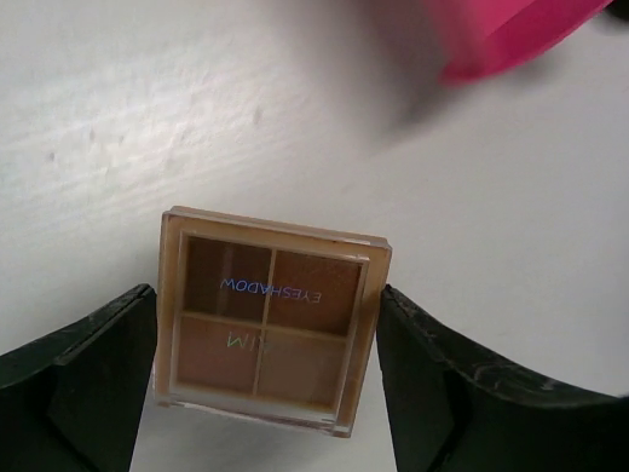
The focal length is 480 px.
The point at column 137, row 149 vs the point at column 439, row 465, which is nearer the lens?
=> the point at column 439, row 465
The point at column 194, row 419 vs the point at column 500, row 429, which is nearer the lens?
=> the point at column 500, row 429
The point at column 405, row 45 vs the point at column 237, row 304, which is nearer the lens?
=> the point at column 237, row 304
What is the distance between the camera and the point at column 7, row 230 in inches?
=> 7.3 in
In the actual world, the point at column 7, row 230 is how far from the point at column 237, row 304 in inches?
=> 4.4 in
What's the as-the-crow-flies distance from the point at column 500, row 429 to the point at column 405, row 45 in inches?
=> 8.2 in
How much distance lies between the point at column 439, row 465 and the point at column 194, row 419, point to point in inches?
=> 6.1 in
